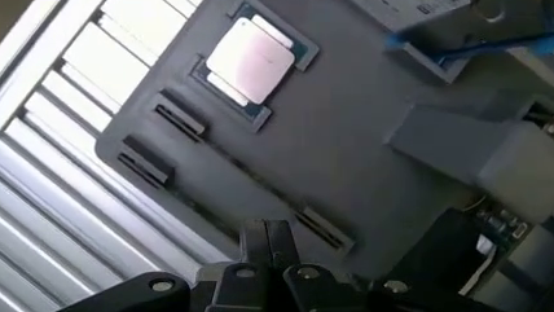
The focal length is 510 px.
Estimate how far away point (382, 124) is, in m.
0.32
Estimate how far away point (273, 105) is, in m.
0.32
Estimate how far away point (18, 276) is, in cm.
33.2
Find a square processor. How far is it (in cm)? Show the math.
Pixel: (250, 58)
Opposite edges: (224, 36), (282, 79)
Size in the image = √((282 - 224)² + (79 - 36)²) = 72 px
Actual size ≈ 4.3 cm
Depth = focal length · actual size / size in the image = 510 · 4.3 / 72 = 30.5 cm
